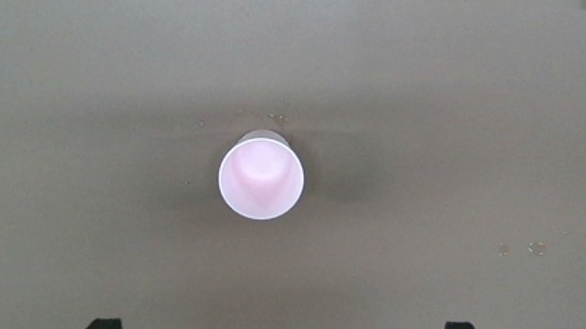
Prompt: Not the length, the width: how wide is the pink cup?
(1) 249 millimetres
(2) 143 millimetres
(3) 81 millimetres
Response: 3

Prompt: I want to know how far the pink cup is from the camera.
(1) 532 millimetres
(2) 1014 millimetres
(3) 1936 millimetres
Response: 1

